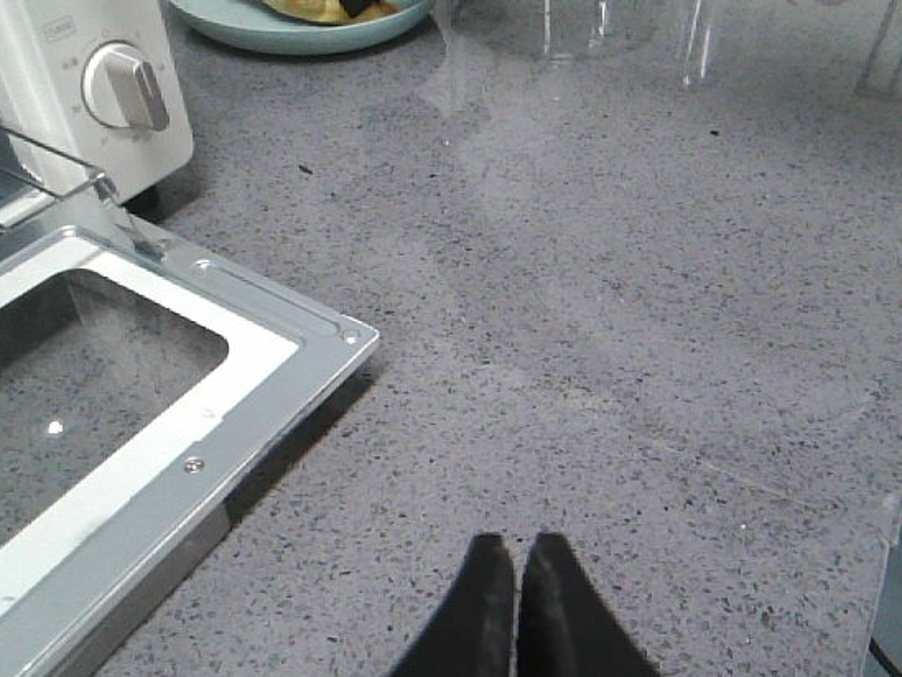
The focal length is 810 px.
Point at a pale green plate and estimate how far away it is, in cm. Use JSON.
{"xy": [272, 33], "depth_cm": 52.8}
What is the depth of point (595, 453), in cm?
31.9
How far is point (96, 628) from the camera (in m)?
0.237
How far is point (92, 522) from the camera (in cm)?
24.9
